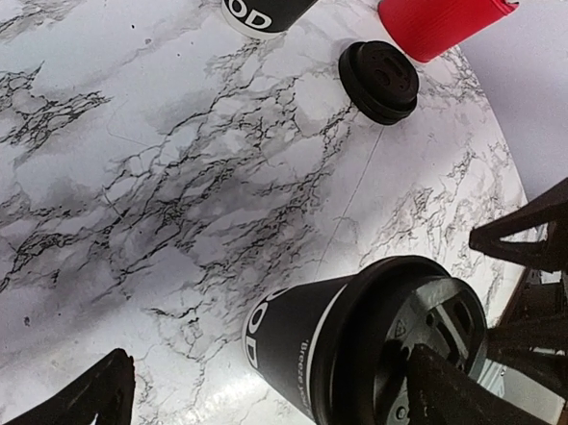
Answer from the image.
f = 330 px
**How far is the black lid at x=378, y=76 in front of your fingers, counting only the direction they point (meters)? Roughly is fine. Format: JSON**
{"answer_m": 0.23}

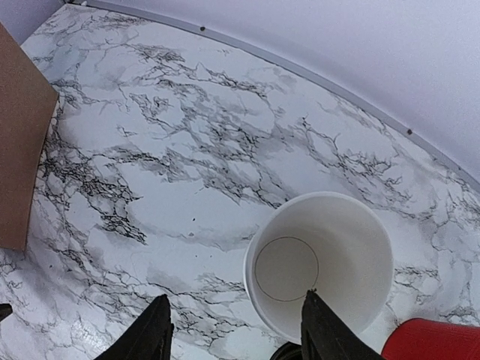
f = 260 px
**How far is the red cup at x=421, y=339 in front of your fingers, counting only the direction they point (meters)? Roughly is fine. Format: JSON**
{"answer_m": 0.04}

